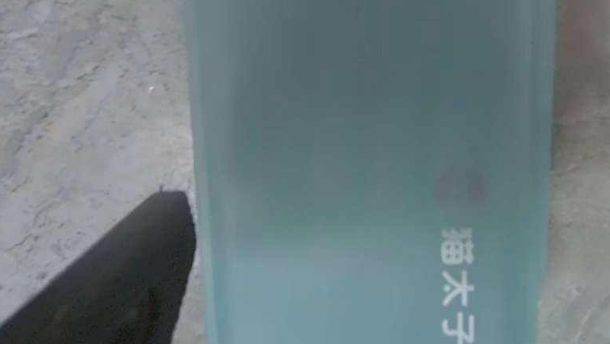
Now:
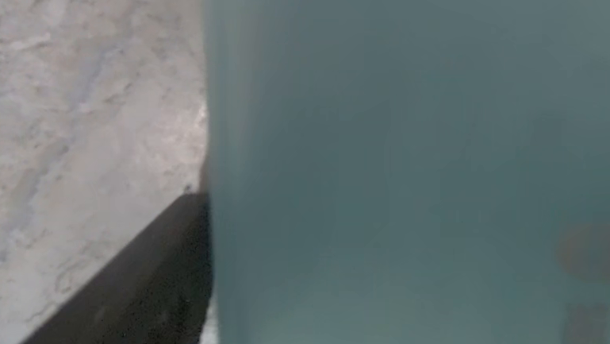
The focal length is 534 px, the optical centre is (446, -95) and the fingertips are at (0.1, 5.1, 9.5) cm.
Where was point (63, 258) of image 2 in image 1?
[40, 200]
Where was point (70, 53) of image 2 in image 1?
[52, 42]
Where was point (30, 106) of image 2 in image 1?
[21, 81]
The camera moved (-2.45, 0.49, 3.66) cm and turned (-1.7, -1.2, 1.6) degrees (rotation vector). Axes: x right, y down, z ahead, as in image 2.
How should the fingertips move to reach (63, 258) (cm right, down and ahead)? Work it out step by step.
In image 1: (40, 200)
Lens distortion: small
Corrected for the turn = (40, 200) rotated by (1.7, 1.2, -1.6) degrees = (71, 186)
Disparity in y = 186 - 258 = -72 px
Pixels from centre = 186 - (-95) = 281 px
Depth = (focal length * move down - pixels from centre * move ahead) / disparity = (534 * 0.49 - 281 * 3.66) / (-72) = (261.66 - 1028.46) / (-72) = -766.8 / (-72) = 10.6 cm
Right of the camera ~ -7.6 cm
Down from the camera ~ 6.5 cm
Offset = (right, down, depth) - fingertips = (-7.6, 6.5, 10.6) - (0.1, 5.1, 9.5) = (-7.7, 1.4, 1.1) cm
Would closing now pinch that exact spot? no
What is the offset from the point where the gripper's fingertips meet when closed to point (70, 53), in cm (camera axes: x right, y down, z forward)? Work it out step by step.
In image 1: (52, 42)
Lens distortion: small, but non-square pixels can throw off triangulation
Depth by eye ~ 9.5 cm
Right of the camera = (x - centre x) * depth / focal length = (70 - 446) * 9.5 / 534 = -6.7 cm
Down from the camera = (y - centre y) * depth / focal length = (53 - (-95)) * 9.5 / 534 = 2.6 cm
Offset = (right, down, depth) - fingertips = (-6.7, 2.6, 9.5) - (0.1, 5.1, 9.5) = (-6.8, -2.5, 0.0) cm
Would closing now pinch that exact spot? no
